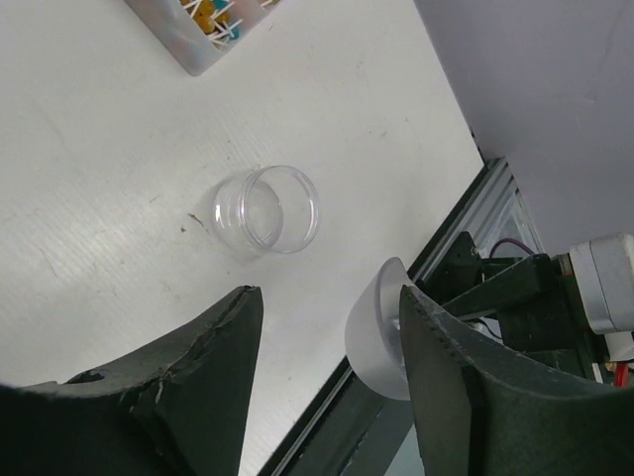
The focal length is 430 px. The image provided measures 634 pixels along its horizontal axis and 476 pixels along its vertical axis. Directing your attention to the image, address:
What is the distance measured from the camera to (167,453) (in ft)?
0.221

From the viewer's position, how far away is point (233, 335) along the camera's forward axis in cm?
10.7

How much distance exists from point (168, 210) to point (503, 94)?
614mm

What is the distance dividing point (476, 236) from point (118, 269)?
1.830 feet

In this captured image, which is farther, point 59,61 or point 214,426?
point 59,61

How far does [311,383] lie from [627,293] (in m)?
0.355

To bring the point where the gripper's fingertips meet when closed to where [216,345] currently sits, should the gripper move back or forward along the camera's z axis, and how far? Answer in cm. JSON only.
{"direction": "back", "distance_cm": 5.6}

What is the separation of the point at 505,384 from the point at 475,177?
0.735 metres

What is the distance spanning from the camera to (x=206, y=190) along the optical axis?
0.411m

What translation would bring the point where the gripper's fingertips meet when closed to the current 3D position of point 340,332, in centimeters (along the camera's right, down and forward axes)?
(2.3, 9.1, 35.6)

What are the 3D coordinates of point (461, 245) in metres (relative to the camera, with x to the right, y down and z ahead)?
(0.226, 0.012, 0.664)

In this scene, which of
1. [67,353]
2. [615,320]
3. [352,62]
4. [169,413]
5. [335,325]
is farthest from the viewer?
[352,62]

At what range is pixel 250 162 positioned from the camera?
0.444m

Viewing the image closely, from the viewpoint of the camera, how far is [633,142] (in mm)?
659

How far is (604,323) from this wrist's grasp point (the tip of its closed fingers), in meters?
0.133

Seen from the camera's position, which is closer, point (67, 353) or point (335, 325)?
point (67, 353)

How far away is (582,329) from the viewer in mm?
224

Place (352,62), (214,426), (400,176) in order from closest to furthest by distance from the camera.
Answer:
1. (214,426)
2. (352,62)
3. (400,176)

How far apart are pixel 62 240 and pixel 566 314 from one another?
350 mm

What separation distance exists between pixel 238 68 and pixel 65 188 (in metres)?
0.205

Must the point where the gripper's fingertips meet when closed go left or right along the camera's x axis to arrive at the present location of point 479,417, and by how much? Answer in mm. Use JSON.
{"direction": "right", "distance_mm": 21}

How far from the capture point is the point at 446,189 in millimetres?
663

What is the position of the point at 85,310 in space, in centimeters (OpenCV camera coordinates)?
(-18.0, 5.7, 33.9)

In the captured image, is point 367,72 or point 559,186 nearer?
point 367,72

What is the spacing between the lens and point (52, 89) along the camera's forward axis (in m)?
0.337

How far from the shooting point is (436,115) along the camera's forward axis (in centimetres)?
66.0

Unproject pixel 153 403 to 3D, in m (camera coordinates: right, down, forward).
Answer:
(-0.023, 0.024, 0.062)
